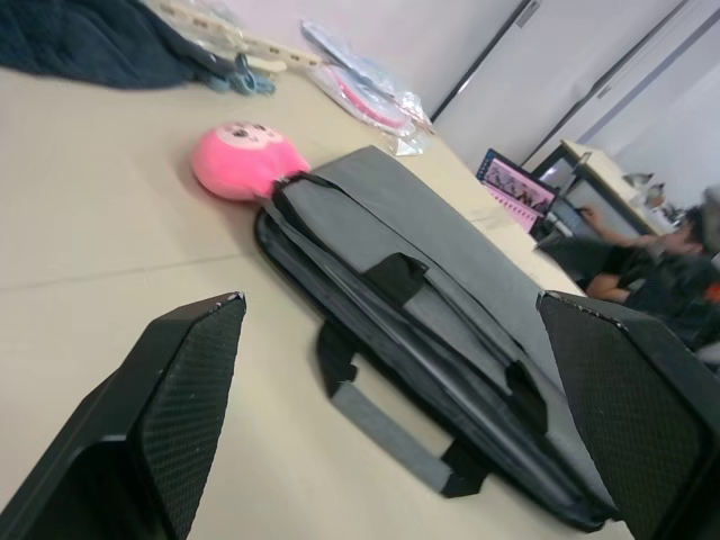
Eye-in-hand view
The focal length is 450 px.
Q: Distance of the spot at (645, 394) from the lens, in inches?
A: Around 2.6 in.
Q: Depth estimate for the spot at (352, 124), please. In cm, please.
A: Looks like 68.7 cm.
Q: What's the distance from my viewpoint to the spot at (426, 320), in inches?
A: Roughly 13.0 in.
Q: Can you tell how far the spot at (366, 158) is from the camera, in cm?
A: Estimated at 52.1 cm.
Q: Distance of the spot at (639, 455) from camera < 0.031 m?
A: Nope
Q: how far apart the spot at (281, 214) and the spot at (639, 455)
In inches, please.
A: The distance is about 11.5 in.
